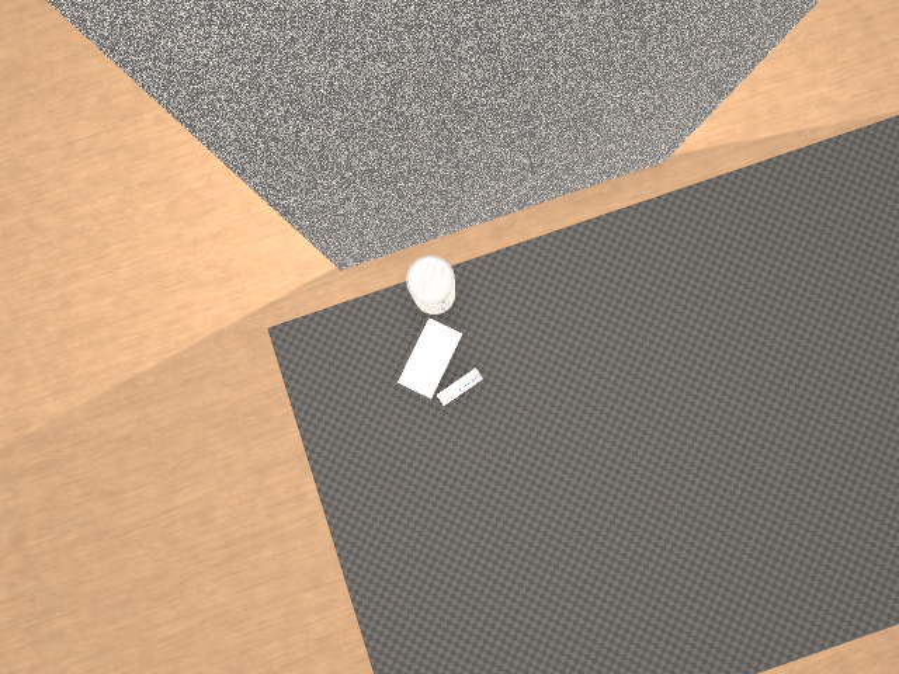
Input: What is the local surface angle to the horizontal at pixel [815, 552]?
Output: 0 deg
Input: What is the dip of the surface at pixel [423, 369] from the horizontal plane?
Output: 0 deg
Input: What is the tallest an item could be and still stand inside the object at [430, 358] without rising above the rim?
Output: 9 millimetres
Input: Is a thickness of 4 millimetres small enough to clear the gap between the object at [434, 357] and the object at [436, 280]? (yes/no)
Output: yes
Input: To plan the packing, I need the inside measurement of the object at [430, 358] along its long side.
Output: 109 millimetres
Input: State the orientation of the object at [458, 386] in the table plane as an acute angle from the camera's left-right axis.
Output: 34 deg
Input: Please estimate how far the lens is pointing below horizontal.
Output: 85 deg
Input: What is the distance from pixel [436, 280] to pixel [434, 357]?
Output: 156 millimetres
